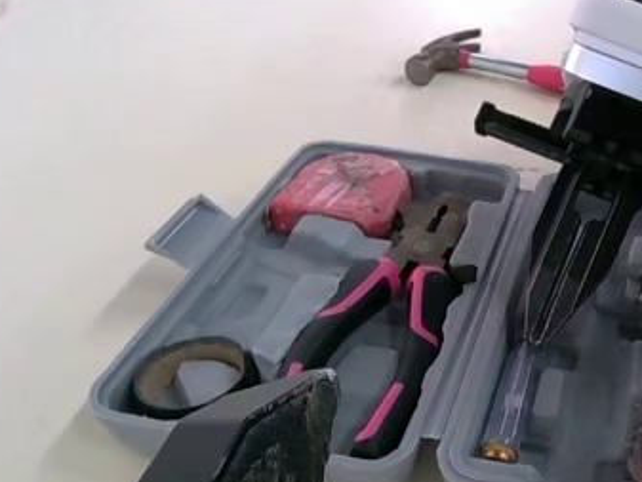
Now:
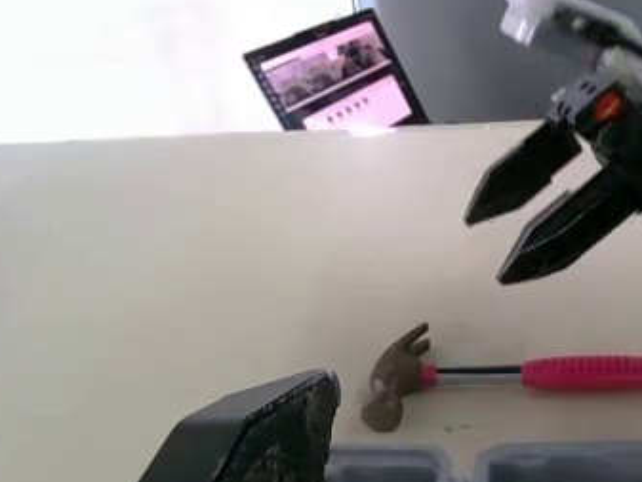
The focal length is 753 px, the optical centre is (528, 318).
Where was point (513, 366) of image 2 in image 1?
hidden
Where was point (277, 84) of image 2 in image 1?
out of view
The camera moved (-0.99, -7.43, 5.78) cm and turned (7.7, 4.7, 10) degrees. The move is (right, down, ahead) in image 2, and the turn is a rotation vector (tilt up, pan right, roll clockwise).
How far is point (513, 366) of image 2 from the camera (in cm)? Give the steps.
Same point in image 1: hidden, so can't triangulate
Depth ≈ 38.9 cm
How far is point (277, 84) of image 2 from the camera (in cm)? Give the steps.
Same point in image 1: out of view, so can't triangulate
Depth ≈ 93.3 cm
